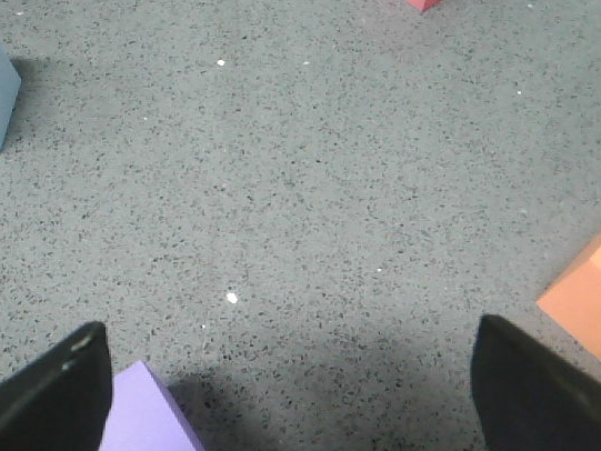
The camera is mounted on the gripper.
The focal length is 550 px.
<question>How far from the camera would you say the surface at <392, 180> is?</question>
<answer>That's 33.6 centimetres.</answer>
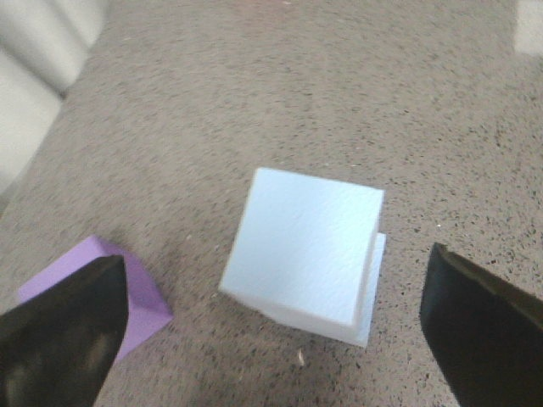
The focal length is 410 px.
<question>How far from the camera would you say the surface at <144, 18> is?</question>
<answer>That's 43.3 centimetres.</answer>
